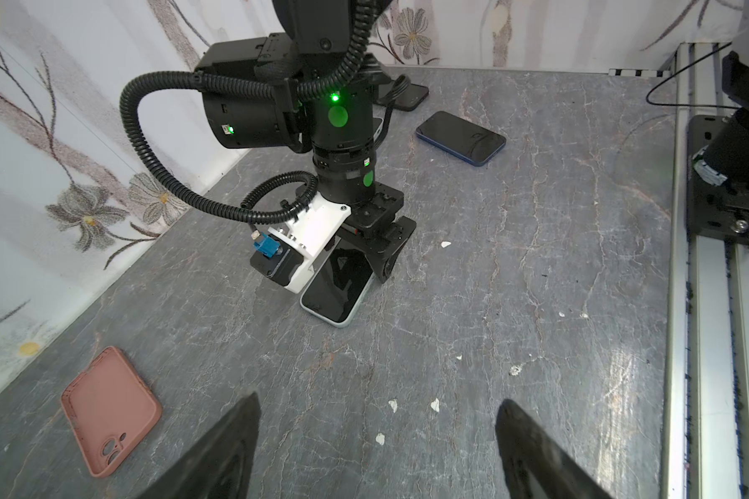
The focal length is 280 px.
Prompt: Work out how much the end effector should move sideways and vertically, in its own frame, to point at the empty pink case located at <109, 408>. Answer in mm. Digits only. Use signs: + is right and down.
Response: (-321, 226)

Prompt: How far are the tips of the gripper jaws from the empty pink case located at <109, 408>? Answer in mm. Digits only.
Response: 426

